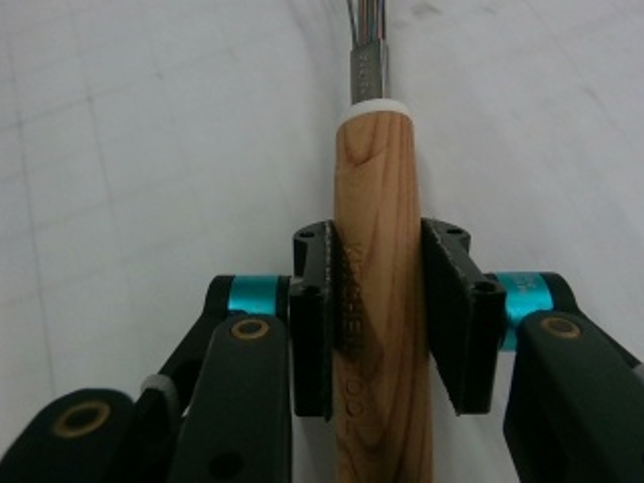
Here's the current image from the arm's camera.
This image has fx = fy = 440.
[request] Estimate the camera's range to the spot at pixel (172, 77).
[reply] 14.0 cm.
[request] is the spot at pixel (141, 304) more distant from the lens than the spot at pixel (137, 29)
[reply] No.
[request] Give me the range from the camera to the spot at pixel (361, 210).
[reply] 8.3 cm.
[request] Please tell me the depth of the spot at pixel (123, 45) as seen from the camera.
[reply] 14.7 cm.
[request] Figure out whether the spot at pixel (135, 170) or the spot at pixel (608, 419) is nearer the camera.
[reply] The spot at pixel (608, 419).
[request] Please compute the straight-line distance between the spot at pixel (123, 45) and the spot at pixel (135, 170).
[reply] 5.0 cm.
